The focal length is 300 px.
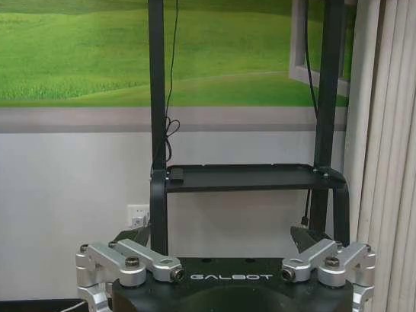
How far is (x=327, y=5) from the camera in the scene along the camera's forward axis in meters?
0.883

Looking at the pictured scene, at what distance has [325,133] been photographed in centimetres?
92.9

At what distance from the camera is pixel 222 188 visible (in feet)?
2.465

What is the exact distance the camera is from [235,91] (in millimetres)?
1006

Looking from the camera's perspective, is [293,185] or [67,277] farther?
[67,277]

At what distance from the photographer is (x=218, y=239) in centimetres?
109.5

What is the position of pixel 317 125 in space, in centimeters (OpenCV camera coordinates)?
(34.8, -9.8, 95.2)

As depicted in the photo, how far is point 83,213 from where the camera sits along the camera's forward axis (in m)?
1.051

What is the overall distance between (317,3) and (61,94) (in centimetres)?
88.2

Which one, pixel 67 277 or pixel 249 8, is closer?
pixel 249 8

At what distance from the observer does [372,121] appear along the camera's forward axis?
908 mm

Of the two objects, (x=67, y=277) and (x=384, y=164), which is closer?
(x=384, y=164)

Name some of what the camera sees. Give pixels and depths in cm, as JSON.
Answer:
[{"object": "stand shelf", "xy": [244, 177], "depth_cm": 83.8}]

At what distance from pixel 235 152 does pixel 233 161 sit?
0.034m

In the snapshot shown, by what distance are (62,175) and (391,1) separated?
1161mm

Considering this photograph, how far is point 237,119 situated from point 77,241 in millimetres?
716

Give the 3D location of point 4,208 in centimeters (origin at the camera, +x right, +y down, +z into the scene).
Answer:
(-71.1, 18.6, 103.1)

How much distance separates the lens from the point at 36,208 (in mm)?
1038
